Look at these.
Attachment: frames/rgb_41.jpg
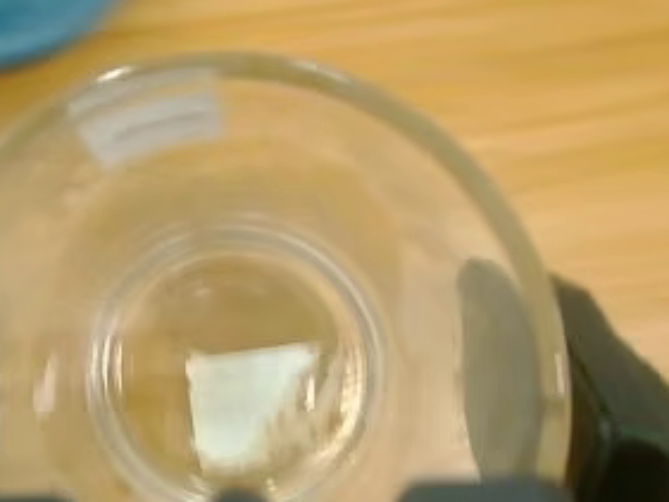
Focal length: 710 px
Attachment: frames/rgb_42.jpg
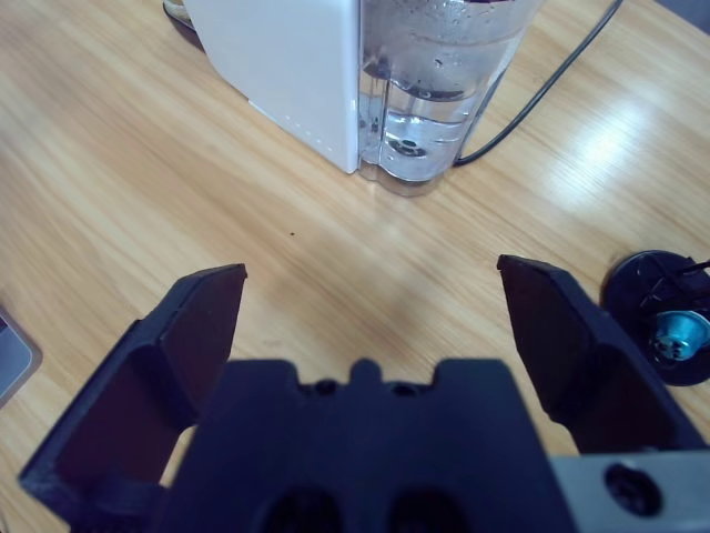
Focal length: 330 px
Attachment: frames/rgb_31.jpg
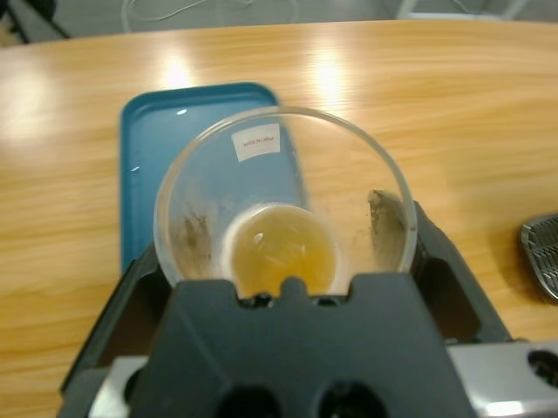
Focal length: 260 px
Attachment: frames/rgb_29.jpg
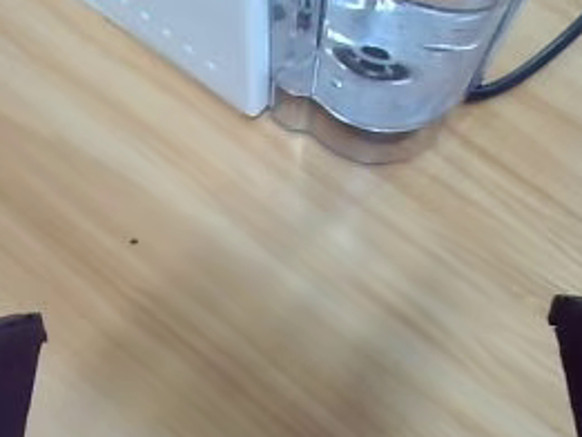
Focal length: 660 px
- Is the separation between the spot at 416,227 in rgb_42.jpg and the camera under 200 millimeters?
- no
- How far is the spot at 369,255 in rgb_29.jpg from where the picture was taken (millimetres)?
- 275 millimeters
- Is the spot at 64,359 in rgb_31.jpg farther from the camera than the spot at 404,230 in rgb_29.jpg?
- no
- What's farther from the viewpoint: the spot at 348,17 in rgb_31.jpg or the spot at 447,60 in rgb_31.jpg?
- the spot at 348,17 in rgb_31.jpg
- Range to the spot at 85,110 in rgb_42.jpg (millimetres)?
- 306 millimeters
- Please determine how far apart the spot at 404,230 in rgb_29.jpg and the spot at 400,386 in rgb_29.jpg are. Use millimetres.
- 66 millimeters
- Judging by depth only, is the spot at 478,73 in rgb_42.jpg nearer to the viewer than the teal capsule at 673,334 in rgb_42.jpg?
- yes
